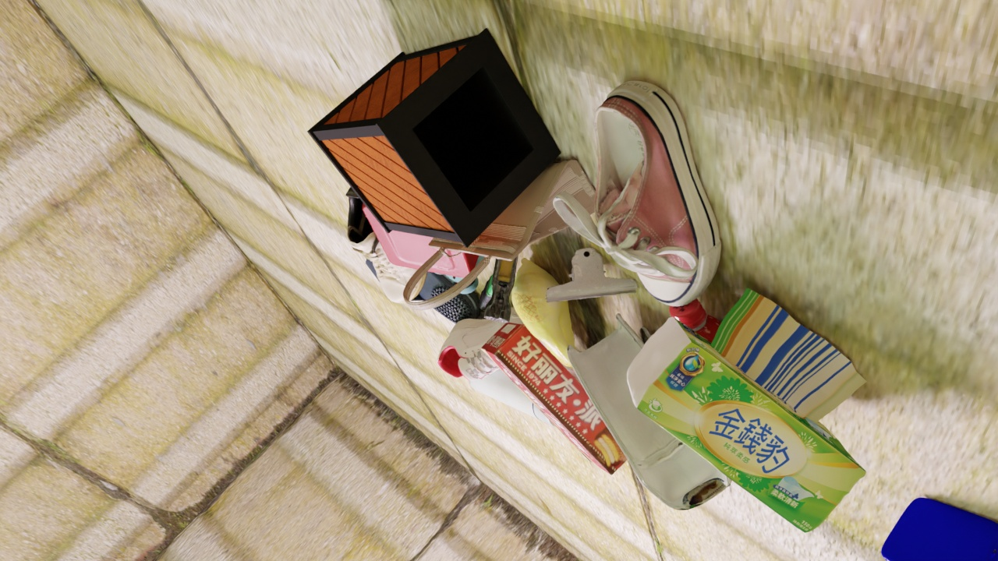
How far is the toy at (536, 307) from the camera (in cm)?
92.0
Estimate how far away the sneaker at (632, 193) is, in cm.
61.1
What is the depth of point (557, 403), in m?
0.971
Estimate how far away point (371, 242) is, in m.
1.028
